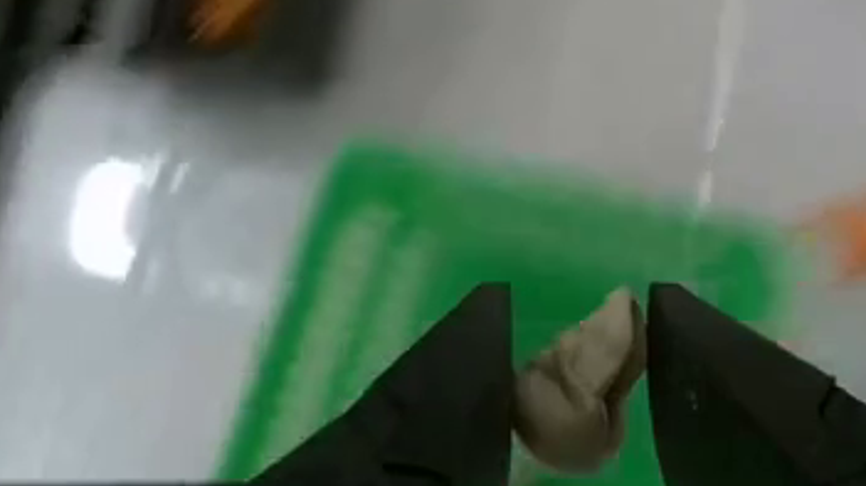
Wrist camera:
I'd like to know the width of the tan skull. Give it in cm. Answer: Somewhere near 1.4 centimetres.
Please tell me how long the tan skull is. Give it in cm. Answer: I'd say 2.2 centimetres.
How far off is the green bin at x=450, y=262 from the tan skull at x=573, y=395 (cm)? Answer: Roughly 12.9 centimetres in a straight line.
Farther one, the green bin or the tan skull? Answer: The more distant is the green bin.
